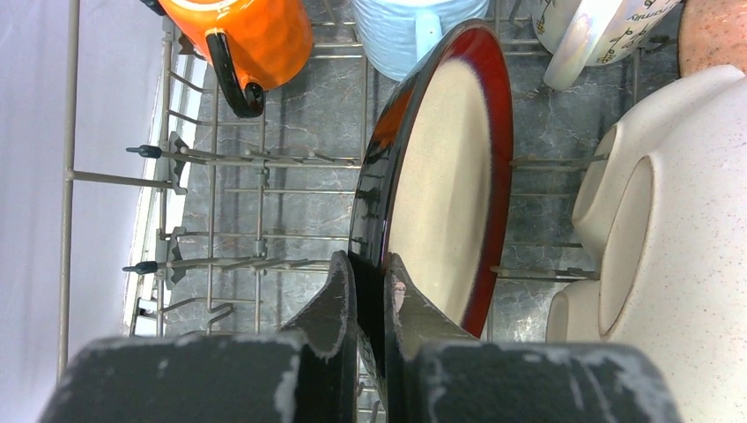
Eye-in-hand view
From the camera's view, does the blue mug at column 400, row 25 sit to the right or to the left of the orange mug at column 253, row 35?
Right
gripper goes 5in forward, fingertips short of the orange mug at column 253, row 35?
Yes
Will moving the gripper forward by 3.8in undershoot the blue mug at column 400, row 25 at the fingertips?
Yes
